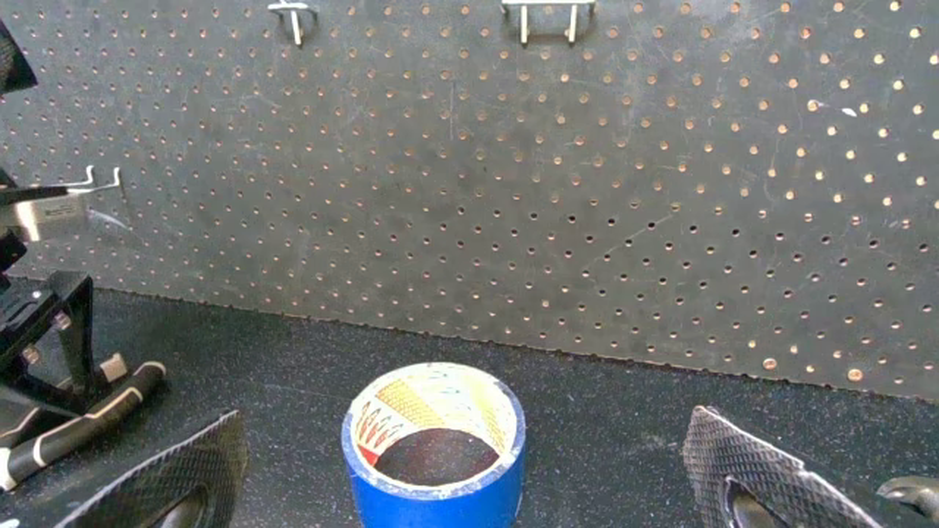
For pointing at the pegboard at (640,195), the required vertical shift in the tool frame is down.
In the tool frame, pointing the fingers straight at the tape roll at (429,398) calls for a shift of 25 mm to the left and 123 mm down.
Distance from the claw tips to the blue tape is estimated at 132 mm.
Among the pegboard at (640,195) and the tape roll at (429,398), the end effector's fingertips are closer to the tape roll.
